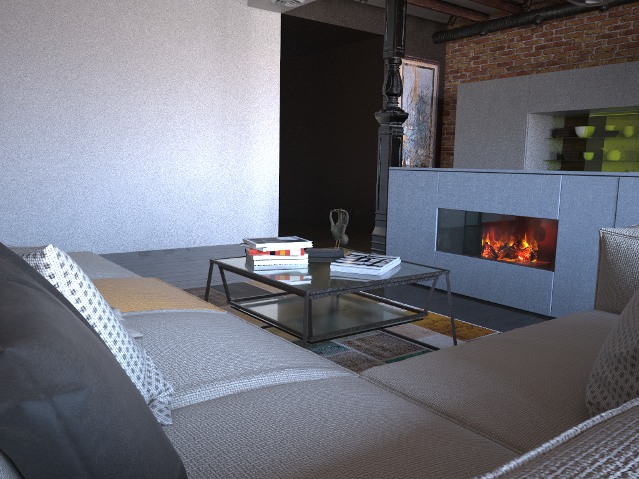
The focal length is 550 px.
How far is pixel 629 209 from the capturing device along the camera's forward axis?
2.78 meters

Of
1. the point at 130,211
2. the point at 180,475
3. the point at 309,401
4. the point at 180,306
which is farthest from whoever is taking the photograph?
the point at 130,211

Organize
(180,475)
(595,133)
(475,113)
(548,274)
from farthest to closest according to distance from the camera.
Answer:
(475,113) → (595,133) → (548,274) → (180,475)

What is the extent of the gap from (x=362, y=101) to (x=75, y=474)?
6.96 metres

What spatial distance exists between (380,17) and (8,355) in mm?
6874

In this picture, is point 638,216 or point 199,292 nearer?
point 638,216

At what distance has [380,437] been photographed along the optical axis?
896 millimetres

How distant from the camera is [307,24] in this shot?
6.25m

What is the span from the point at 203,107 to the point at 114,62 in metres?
0.91

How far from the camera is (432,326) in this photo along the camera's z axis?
2936 millimetres

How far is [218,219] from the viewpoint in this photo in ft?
18.7

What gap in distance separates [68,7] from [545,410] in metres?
4.92

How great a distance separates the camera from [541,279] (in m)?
3.19

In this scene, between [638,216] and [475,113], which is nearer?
[638,216]

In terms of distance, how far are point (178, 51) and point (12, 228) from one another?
7.14 feet

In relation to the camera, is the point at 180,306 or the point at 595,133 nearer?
the point at 180,306

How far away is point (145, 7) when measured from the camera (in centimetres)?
499

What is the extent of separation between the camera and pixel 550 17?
5.92 metres

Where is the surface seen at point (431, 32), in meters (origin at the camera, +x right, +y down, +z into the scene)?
(1.45, -2.74, 7.18)

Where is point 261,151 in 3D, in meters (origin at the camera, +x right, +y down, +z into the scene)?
(-0.61, -0.97, 5.89)

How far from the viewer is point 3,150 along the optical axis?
176 inches

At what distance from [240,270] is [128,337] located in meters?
1.36

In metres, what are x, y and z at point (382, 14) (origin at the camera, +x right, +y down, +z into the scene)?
(0.76, -2.75, 6.65)
